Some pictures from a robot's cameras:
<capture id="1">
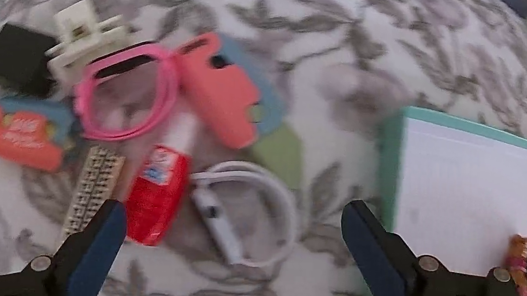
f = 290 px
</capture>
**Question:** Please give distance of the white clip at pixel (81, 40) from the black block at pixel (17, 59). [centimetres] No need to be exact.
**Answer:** 6 cm

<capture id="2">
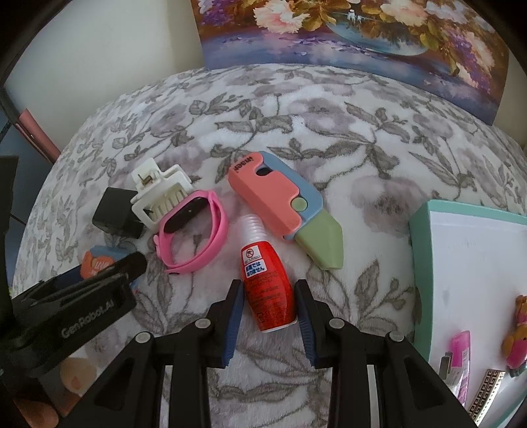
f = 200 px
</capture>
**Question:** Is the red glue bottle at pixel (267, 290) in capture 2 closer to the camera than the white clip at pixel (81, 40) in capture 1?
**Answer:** yes

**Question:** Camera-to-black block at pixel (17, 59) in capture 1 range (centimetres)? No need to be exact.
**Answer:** 15 cm

